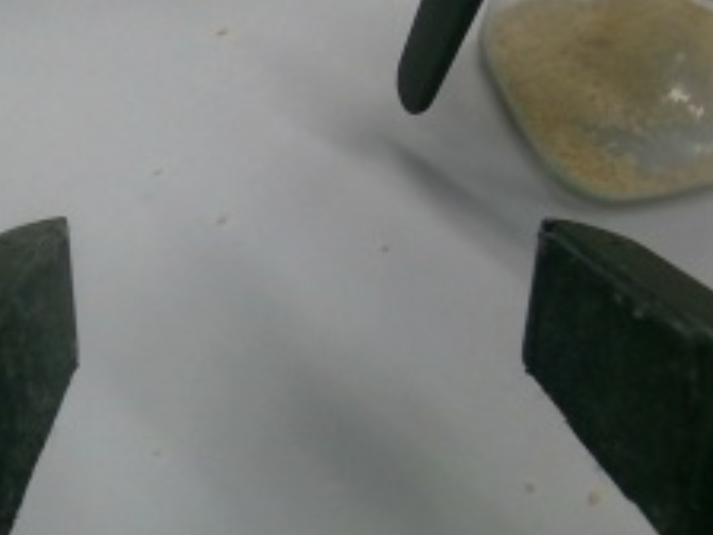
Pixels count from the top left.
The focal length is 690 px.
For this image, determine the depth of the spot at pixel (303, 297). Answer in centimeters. 16.6 cm
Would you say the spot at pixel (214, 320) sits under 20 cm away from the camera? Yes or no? yes
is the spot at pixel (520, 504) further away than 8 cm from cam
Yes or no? yes
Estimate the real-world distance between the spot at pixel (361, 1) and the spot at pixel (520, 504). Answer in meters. 0.152 m
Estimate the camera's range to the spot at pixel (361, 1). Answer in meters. 0.217 m
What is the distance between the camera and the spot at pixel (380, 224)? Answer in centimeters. 17.8 cm
